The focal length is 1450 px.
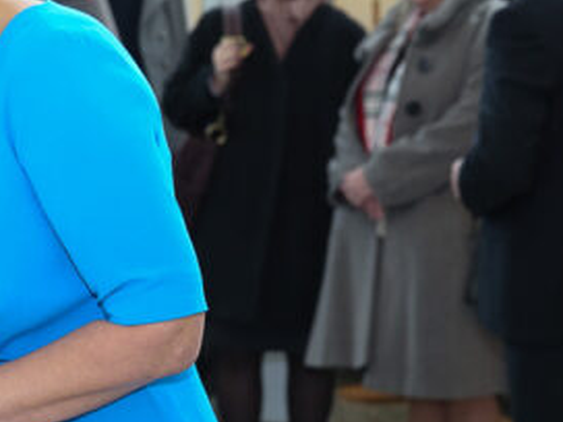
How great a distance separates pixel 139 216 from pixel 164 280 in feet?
0.18

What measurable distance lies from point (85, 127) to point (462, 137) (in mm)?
2275

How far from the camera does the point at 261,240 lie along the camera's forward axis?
12.1 ft

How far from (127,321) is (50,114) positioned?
0.57 ft

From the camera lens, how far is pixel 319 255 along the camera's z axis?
3.80m

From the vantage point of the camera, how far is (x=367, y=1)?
6.26m

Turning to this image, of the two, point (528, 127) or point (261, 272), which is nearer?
point (528, 127)

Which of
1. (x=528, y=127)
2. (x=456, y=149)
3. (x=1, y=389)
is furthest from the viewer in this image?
(x=456, y=149)

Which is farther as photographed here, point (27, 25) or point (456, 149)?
point (456, 149)

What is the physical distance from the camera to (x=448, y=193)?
3.43m

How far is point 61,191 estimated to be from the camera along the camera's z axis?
1.13 metres

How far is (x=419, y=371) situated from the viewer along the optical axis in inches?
134

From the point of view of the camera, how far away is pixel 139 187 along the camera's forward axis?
44.6 inches

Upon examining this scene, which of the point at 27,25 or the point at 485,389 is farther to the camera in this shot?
the point at 485,389

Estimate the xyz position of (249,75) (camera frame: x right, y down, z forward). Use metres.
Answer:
(-0.08, -0.34, 3.70)

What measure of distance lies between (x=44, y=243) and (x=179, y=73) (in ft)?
8.58

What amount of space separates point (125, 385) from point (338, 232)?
2.48 meters

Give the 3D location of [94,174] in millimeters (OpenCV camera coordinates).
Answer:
(-146, -29, 1124)

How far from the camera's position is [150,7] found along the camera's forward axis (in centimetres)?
400

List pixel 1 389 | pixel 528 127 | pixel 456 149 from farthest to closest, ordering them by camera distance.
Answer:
pixel 456 149, pixel 528 127, pixel 1 389

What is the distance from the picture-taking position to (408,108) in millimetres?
3434

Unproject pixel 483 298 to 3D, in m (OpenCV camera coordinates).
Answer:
(0.36, 0.16, 2.67)

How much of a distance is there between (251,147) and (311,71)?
0.80ft
